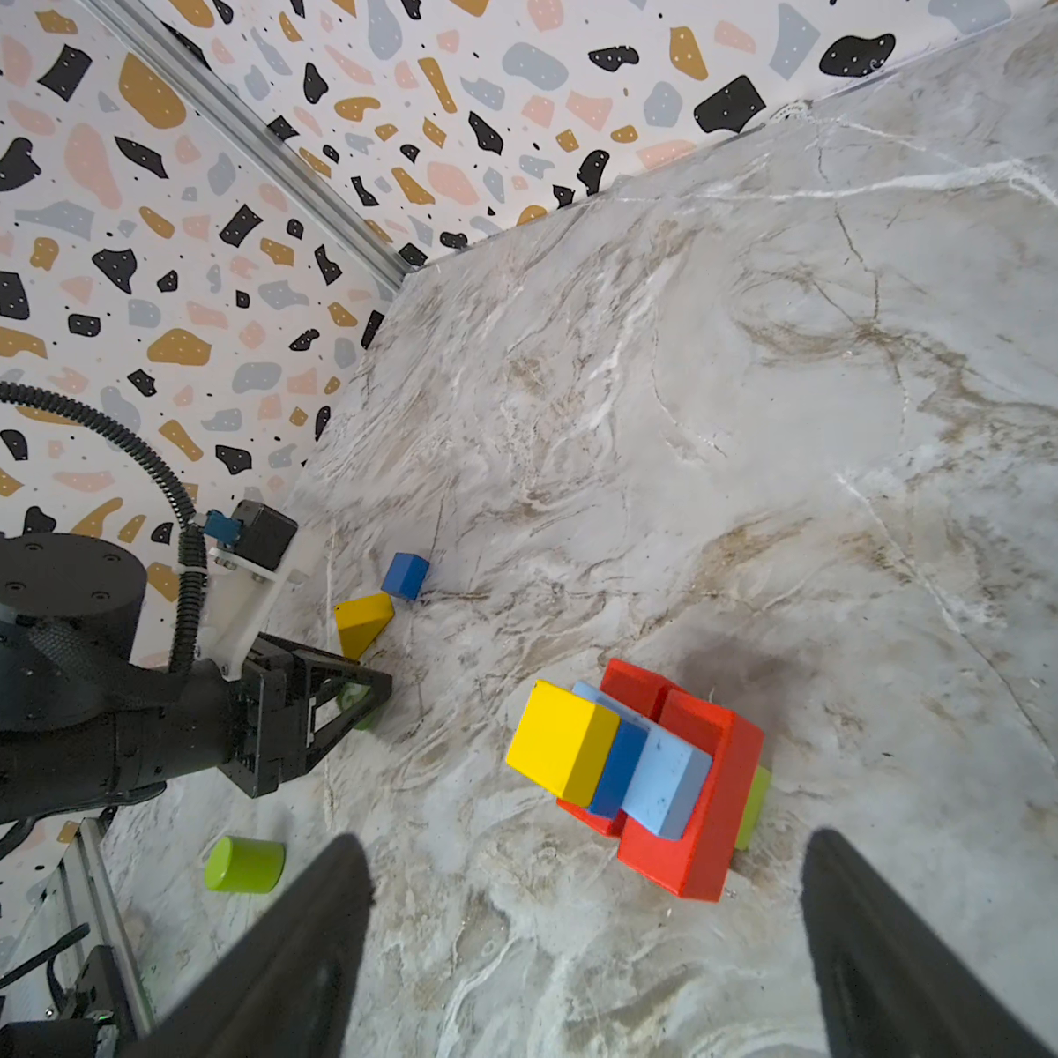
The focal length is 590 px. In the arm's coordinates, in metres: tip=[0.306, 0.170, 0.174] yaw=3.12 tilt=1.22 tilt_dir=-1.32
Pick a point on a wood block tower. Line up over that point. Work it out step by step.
Wood block tower: pixel (667, 787)
Going straight down, the gripper lands at: (867, 943)
Error right in the picture: about -0.036 m
Error up in the picture: about 0.039 m
Picture right, in the arm's axes = (cos(yaw), sin(yaw)) = (cos(3.12), sin(3.12)) = (-1.000, 0.022)
Picture up, in the arm's axes = (-sin(yaw), cos(yaw)) = (-0.022, -1.000)
Move = error right * picture right + error up * picture up = -0.036 * (-1.000, 0.022) + 0.039 * (-0.022, -1.000) = (0.035, -0.040) m
Goal = tip + move = (0.306, 0.170) + (0.035, -0.040) = (0.341, 0.130) m
Distance to move = sqrt(0.035^2 + (-0.040)^2) = 0.053 m
Lined up to begin with (within 0.02 m)? 0.053 >= 0.02, so no
